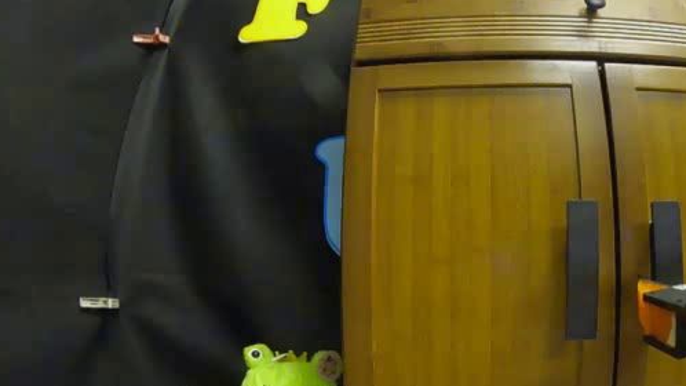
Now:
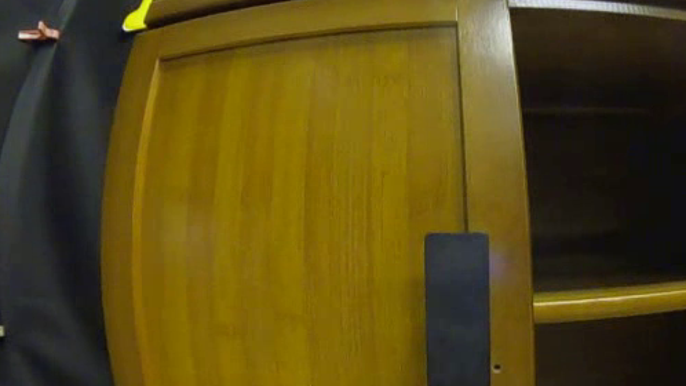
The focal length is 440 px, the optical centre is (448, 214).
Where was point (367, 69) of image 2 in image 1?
[524, 113]
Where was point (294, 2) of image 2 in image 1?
[473, 63]
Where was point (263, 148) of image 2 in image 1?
[465, 156]
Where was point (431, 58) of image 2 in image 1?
[559, 110]
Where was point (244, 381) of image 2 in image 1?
[447, 296]
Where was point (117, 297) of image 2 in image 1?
[354, 246]
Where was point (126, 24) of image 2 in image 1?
[241, 35]
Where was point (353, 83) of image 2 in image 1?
[517, 120]
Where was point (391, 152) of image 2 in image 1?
[541, 162]
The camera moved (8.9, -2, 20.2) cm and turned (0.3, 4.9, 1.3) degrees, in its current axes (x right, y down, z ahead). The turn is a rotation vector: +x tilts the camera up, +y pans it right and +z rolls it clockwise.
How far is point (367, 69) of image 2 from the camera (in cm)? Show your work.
Match in image 1: (524, 113)
Lens distortion: too large to triangulate
Estimated depth ≈ 25.3 cm
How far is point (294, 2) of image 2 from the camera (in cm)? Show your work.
Match in image 1: (473, 63)
Lens distortion: too large to triangulate
Estimated depth ≈ 25.7 cm
